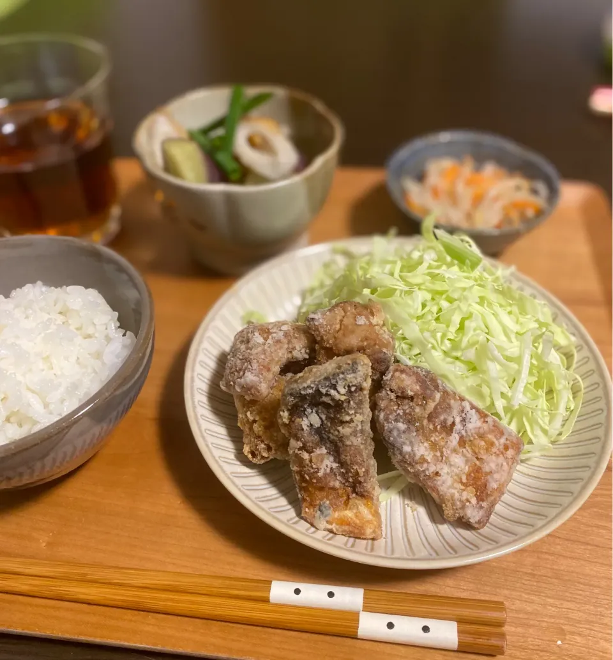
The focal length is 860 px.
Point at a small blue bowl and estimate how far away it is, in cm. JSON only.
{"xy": [481, 154], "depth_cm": 56.0}
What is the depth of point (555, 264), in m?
0.50
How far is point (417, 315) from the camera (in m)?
0.41
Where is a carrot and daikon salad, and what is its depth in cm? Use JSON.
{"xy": [474, 194], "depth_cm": 52.4}
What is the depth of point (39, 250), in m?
0.41
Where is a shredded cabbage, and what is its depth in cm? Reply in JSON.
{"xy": [465, 329], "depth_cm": 40.8}
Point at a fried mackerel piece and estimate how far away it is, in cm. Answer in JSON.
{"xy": [333, 446], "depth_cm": 36.0}
